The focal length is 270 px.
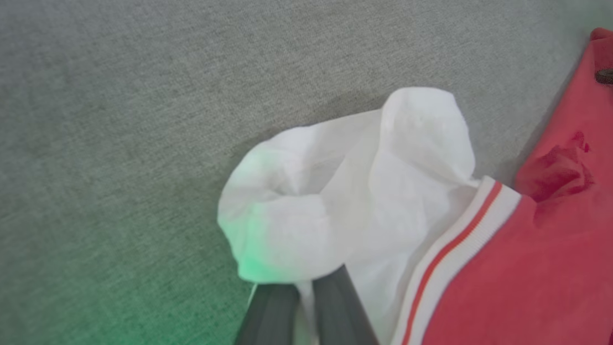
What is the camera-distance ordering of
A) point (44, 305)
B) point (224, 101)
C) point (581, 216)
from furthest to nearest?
point (581, 216), point (224, 101), point (44, 305)

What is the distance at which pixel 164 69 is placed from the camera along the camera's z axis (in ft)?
0.404

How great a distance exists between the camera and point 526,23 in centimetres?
24.0

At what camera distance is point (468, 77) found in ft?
0.614

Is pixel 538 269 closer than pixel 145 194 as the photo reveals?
No

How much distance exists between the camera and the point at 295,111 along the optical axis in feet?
0.451

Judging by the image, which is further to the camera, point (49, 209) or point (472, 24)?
point (472, 24)

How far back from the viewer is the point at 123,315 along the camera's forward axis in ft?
0.319

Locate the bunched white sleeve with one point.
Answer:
(343,202)

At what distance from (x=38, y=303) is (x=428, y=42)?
0.245 m

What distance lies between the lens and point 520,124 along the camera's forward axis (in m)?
0.197

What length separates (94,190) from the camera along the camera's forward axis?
0.102 metres

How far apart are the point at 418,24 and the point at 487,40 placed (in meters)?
0.069

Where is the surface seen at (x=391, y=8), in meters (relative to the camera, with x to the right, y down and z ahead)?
(0.059, -0.115, 0.183)

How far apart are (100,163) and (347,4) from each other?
165 millimetres

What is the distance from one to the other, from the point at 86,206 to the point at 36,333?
4.6 cm

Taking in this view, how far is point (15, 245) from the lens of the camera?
0.091 m

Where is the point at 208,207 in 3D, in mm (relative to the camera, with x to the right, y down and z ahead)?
(-41, 15, 113)
